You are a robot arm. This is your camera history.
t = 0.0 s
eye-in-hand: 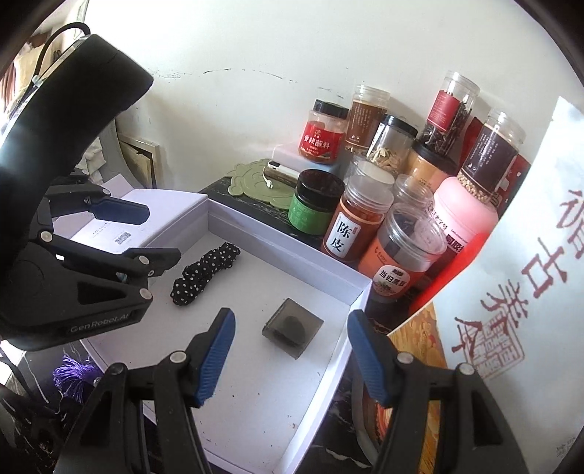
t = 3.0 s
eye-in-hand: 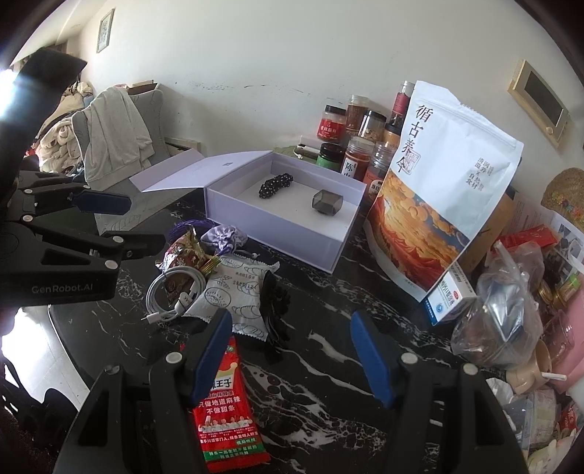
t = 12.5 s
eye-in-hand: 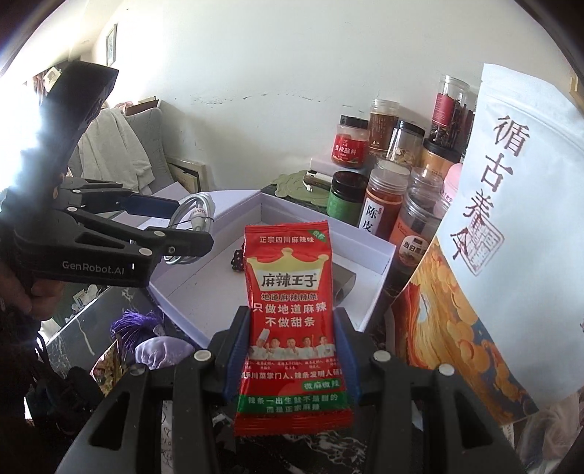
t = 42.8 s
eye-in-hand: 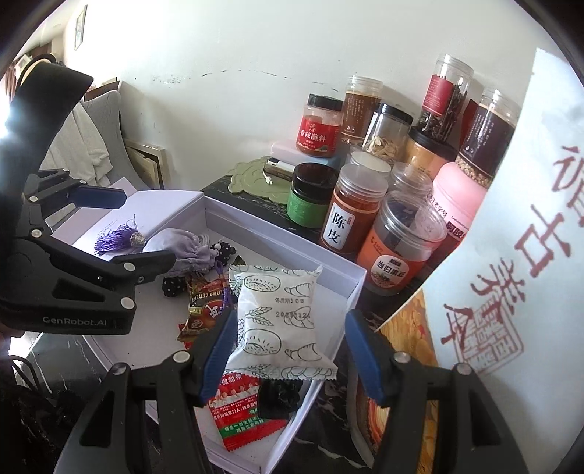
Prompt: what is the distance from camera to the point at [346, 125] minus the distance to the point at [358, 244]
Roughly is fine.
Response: The point at [346, 125] is 2 inches farther back.

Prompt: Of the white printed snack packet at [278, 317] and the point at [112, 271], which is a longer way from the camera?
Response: It's the white printed snack packet at [278, 317].

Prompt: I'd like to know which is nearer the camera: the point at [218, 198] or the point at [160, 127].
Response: The point at [218, 198] is nearer.

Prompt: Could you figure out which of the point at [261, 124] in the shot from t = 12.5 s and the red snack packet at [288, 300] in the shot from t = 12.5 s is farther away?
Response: The point at [261, 124] in the shot from t = 12.5 s lies farther out.

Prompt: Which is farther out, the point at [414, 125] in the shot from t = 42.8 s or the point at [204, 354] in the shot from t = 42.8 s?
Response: The point at [414, 125] in the shot from t = 42.8 s, it's more distant.

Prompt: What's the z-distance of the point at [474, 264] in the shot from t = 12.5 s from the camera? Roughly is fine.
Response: Depth: 5 inches.

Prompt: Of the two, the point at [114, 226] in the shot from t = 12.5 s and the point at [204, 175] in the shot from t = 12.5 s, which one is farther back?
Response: The point at [204, 175] in the shot from t = 12.5 s, it's more distant.

